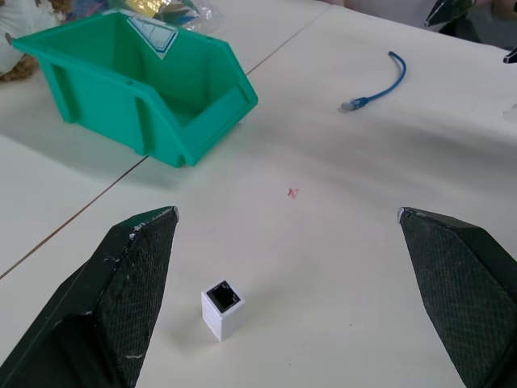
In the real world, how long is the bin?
20.7 centimetres
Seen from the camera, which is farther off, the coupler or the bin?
The bin
